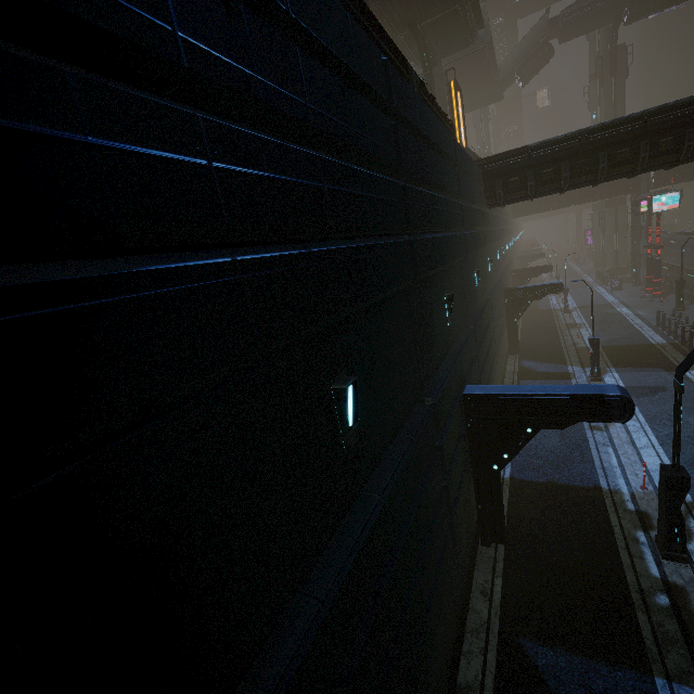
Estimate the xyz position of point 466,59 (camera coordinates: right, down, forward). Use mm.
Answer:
(12151, -29195, 35188)

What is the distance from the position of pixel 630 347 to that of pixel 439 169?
72.5 feet

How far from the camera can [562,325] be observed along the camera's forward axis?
30.3 meters

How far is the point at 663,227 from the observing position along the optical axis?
7231 cm

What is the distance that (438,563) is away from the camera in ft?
21.6

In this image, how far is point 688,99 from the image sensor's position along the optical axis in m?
12.2

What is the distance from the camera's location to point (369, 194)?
4598 mm

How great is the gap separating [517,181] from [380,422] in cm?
1588

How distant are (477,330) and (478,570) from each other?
294 inches

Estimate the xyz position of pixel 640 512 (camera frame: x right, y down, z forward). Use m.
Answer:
(8.86, 4.99, 10.48)

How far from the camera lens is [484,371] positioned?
13.3 m

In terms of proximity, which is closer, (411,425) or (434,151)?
(411,425)

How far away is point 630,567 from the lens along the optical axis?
891 cm

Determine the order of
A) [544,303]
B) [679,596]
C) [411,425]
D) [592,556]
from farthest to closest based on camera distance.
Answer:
[544,303], [592,556], [679,596], [411,425]

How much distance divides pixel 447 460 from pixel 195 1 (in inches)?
302

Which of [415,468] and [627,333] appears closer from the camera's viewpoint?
[415,468]

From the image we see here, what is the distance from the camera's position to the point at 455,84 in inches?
834

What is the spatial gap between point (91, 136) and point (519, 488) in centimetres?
1435

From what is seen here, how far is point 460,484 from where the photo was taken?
28.3 feet

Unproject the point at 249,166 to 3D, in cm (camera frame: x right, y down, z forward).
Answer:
(-74, -137, 263)

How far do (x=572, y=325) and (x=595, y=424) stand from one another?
57.3 feet

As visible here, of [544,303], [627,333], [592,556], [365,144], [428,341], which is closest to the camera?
[365,144]

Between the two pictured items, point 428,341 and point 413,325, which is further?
point 428,341
